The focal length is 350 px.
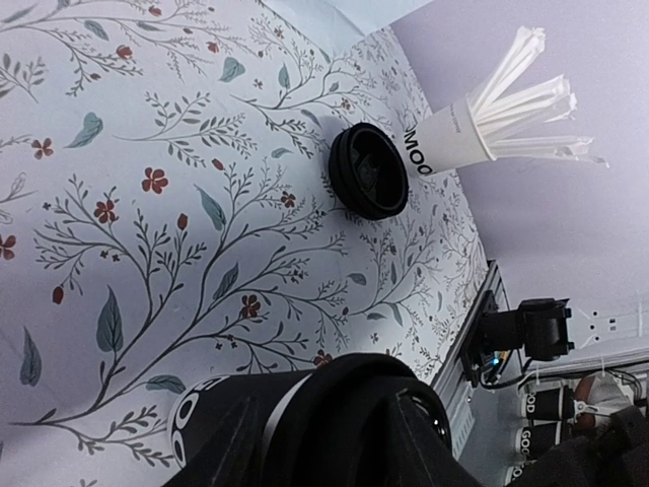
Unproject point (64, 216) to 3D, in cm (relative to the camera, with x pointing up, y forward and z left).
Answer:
(1.1, 13.8, 12.7)

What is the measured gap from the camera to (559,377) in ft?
2.006

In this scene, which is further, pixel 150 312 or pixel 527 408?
pixel 527 408

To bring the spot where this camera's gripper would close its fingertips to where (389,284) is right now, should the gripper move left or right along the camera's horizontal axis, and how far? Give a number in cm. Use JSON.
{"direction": "right", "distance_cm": 6.6}

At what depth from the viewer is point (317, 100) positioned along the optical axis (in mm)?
322

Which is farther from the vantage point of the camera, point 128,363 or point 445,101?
point 445,101

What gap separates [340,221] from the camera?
29.9cm

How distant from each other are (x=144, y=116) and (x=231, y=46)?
0.373ft

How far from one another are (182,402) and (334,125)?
0.906 feet

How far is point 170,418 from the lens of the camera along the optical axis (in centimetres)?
15.3

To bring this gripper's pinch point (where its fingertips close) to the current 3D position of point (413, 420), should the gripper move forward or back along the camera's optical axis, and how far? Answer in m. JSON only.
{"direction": "back", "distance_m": 0.017}

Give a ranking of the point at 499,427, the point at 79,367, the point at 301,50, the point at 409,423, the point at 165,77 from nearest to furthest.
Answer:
the point at 409,423, the point at 79,367, the point at 165,77, the point at 301,50, the point at 499,427

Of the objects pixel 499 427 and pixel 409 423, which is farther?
pixel 499 427

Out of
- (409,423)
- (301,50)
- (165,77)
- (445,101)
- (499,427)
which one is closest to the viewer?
(409,423)

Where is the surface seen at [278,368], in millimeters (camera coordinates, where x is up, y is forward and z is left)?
(-85, 213, 28)

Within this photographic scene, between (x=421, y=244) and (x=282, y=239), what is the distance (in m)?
0.221

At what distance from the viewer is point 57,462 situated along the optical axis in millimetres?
103

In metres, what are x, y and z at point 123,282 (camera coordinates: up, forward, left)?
(-0.022, 0.156, 0.101)

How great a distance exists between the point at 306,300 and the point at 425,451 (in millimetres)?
188

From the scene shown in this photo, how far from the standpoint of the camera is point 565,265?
0.588 meters

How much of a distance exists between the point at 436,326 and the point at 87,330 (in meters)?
0.362

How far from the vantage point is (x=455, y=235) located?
0.508 m

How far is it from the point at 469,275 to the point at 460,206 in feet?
0.405

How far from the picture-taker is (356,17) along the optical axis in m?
0.310

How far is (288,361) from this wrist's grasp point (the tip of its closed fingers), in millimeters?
133

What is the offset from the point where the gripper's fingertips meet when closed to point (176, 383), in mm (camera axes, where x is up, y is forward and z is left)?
(-25, 69, 77)

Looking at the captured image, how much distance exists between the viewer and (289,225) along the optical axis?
0.829ft
